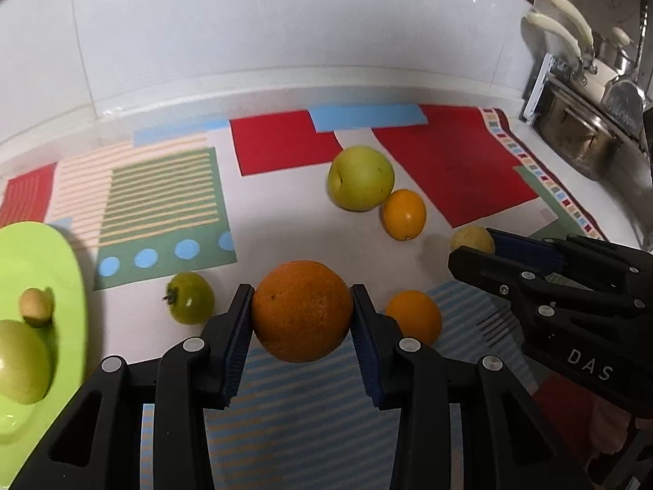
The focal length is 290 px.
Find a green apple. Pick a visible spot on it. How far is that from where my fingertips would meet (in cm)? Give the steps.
Where the fingertips would meet: pixel (300, 293), depth ≈ 13.1 cm
Green apple: pixel (359, 177), depth ≈ 19.3 cm
Ahead = object depth - fingertip depth = 19.3 - 13.1 = 6.2 cm
Right of the fingertips ≈ 4.1 cm
Down from the fingertips ≈ -6.4 cm
Distance = √(ahead² + right² + down²) = √(6.2² + 4.1² + (-6.4)²) = 9.8 cm
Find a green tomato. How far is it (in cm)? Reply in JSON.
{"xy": [189, 296], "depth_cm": 14.0}
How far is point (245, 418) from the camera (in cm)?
11.7
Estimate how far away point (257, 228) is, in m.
0.205
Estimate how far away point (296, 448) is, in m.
0.107
